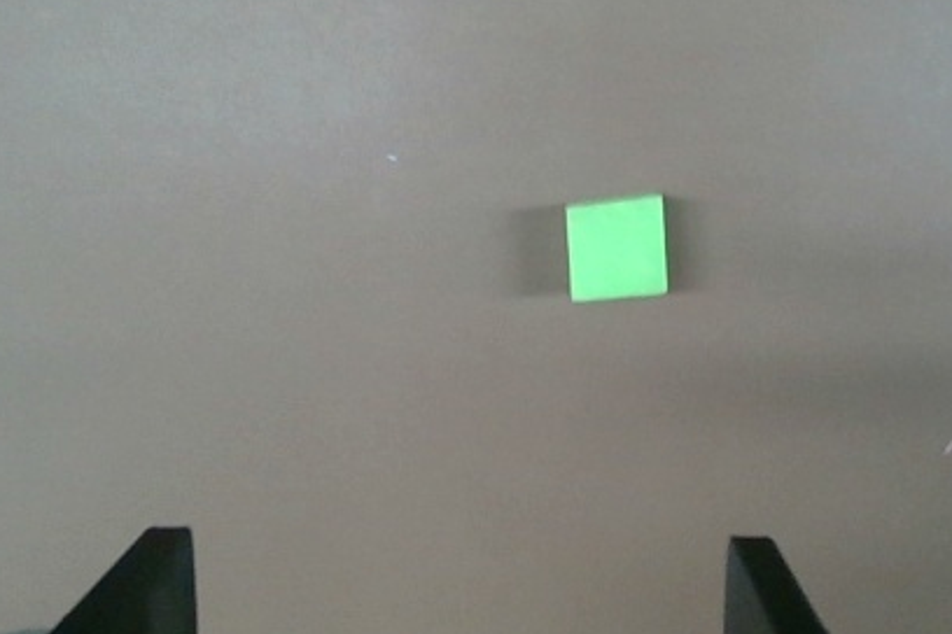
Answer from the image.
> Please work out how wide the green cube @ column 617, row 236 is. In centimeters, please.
5.7 centimeters
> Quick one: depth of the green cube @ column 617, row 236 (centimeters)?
55.8 centimeters
